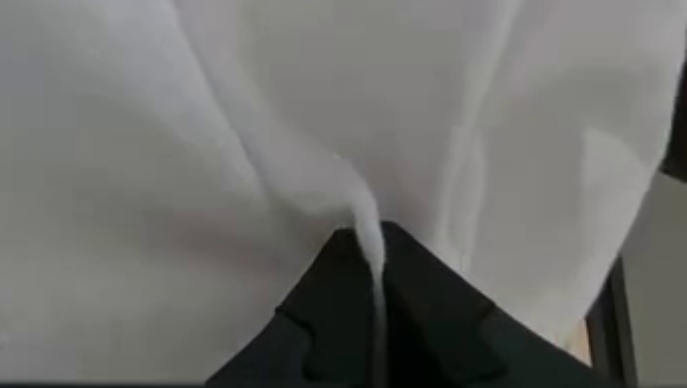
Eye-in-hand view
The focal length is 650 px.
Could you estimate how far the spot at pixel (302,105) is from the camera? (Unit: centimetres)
~13 centimeters
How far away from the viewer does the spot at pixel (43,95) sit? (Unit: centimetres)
~12 centimeters
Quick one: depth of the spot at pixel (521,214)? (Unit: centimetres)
~15 centimeters
